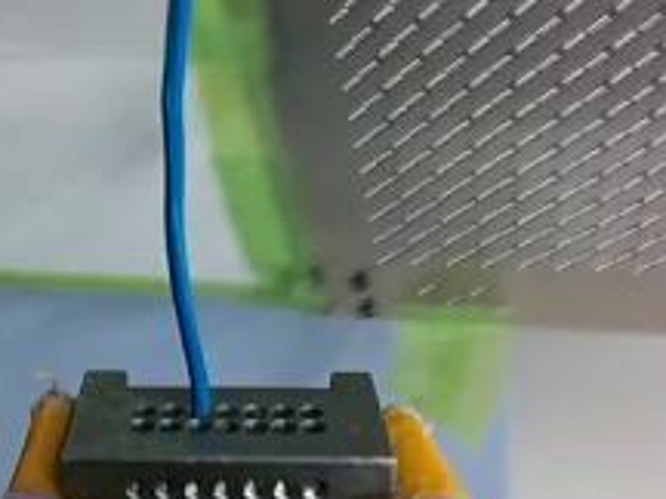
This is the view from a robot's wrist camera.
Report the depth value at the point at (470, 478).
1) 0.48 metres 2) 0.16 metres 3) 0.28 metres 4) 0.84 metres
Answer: 4
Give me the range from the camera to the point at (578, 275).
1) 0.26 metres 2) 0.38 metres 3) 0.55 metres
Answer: 3
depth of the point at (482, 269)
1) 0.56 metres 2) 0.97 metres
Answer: 1
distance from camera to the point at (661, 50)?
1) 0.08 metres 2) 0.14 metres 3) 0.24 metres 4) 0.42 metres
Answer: 4
